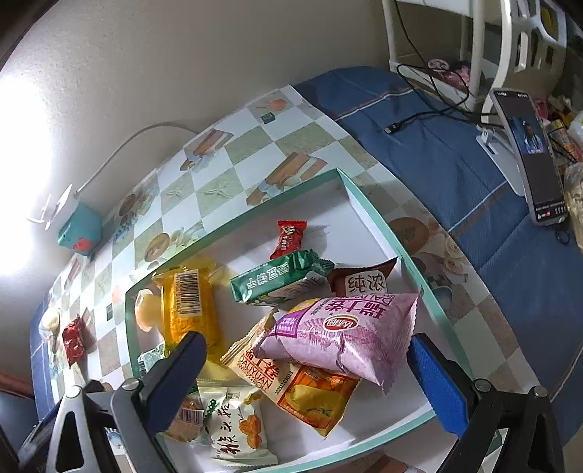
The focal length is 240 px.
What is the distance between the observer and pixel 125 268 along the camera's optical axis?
306 millimetres

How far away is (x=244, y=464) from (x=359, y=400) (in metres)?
0.118

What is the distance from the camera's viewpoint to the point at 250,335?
175mm

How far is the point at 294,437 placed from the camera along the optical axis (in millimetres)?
147

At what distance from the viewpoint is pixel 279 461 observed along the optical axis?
0.138m

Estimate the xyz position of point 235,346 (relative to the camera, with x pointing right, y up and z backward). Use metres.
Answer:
(-0.046, -0.086, -0.175)

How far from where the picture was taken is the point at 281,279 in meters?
0.170

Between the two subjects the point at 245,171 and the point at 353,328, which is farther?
the point at 245,171

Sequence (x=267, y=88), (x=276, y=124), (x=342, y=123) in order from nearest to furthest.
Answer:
(x=342, y=123) < (x=276, y=124) < (x=267, y=88)

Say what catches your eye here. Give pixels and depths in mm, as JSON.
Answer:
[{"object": "purple packet", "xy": [339, 335], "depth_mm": 110}, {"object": "orange-and-white packet", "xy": [296, 390], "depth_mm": 140}, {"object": "yellow packet", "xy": [189, 304], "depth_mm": 194}, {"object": "brown packet", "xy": [361, 281], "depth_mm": 172}]

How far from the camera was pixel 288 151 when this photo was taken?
0.302 m

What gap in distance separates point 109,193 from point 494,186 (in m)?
0.631

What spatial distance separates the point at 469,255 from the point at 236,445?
264 mm

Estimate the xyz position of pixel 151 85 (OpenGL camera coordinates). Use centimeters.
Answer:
(-23.5, 26.0, -29.3)

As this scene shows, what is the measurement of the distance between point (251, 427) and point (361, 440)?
8.9 centimetres

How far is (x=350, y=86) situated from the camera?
357 millimetres

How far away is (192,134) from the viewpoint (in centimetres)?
39.9

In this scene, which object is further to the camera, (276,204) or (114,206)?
(114,206)
